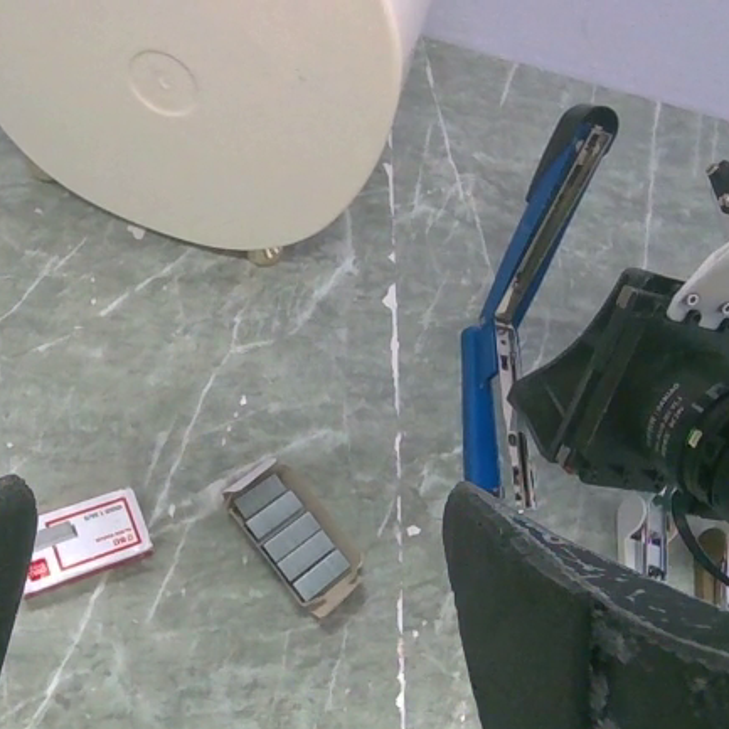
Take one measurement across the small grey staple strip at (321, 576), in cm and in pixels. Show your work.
Physical size ~ 3.4 cm
Edge pixels: (299, 595), (344, 557)
Apparent size = sqrt((344 - 299)**2 + (595 - 557)**2) = 59 px
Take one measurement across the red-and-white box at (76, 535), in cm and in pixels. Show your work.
Physical size ~ 3.6 cm
Edge pixels: (67, 508), (89, 573)
Apparent size = sqrt((89 - 67)**2 + (573 - 508)**2) = 69 px
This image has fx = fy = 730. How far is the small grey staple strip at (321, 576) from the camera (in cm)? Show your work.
Distance from the camera = focal length * physical size / apparent size = 730 * 3.4 / 59 = 42.1 cm
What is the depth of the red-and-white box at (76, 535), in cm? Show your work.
Distance from the camera = focal length * physical size / apparent size = 730 * 3.6 / 69 = 38.1 cm
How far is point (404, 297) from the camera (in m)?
0.510
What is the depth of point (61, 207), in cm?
47.0
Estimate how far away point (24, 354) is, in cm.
42.4
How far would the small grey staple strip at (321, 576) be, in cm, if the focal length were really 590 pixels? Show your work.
Distance from the camera = focal length * physical size / apparent size = 590 * 3.4 / 59 = 34.0 cm
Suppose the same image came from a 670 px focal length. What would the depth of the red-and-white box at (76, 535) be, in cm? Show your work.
Distance from the camera = focal length * physical size / apparent size = 670 * 3.6 / 69 = 35.0 cm
